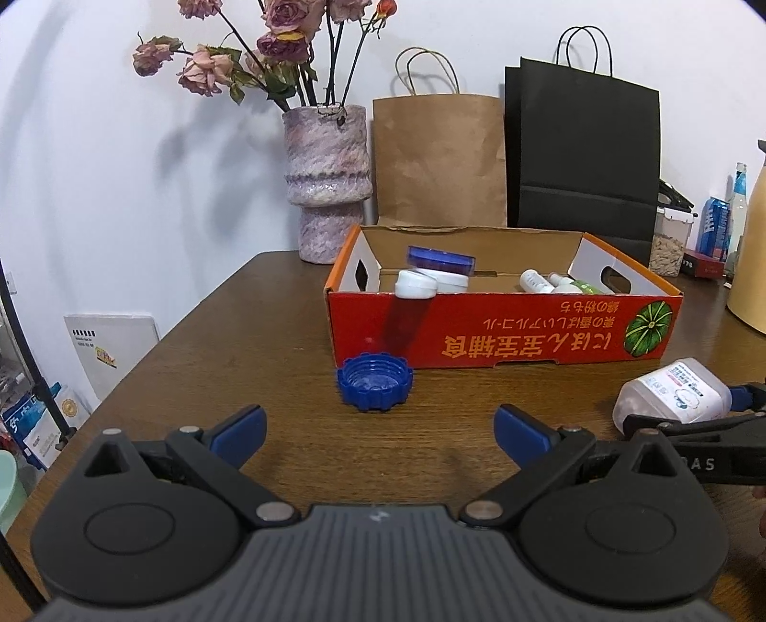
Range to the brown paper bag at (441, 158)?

The camera is 49.1 cm from the brown paper bag at (441, 158).

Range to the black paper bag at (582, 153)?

The camera is 42.2 cm from the black paper bag at (582, 153).

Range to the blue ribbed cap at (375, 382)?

The camera is 25.4 cm from the blue ribbed cap at (375, 382).

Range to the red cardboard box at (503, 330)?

The camera is 26.5 cm from the red cardboard box at (503, 330).

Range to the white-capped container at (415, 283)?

The camera is 20.9 cm from the white-capped container at (415, 283).

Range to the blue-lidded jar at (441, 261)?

The camera is 30.8 cm from the blue-lidded jar at (441, 261).

